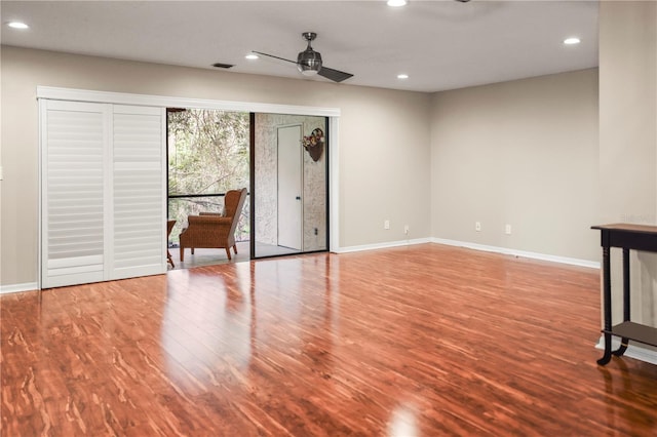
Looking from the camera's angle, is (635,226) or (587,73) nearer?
(635,226)

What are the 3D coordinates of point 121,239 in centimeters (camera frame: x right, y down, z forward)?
(-224, 23, 573)

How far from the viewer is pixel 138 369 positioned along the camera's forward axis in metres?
3.11

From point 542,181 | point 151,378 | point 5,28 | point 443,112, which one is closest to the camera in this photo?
point 151,378

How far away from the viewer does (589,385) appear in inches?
111

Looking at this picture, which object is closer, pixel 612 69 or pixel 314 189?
pixel 612 69

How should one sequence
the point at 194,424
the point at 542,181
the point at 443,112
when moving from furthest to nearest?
the point at 443,112 > the point at 542,181 > the point at 194,424

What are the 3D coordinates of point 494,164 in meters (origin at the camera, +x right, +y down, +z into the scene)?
(2.34, -0.76, 7.46)

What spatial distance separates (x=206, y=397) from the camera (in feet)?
8.93

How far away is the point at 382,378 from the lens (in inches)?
116

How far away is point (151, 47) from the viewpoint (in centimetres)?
511

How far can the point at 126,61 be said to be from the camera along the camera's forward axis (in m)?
5.70

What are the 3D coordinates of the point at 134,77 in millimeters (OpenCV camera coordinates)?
(-2107, -1537, 5770)

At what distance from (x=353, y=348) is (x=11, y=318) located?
110 inches

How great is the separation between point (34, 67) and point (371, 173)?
4420 mm

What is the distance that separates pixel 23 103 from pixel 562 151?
607cm

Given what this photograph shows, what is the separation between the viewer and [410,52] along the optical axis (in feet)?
17.7

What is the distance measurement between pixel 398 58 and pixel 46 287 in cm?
433

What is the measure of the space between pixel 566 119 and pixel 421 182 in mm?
2400

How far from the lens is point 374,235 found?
7809 millimetres

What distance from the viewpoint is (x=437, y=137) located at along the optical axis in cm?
830

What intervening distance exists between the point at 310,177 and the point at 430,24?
3.69 m
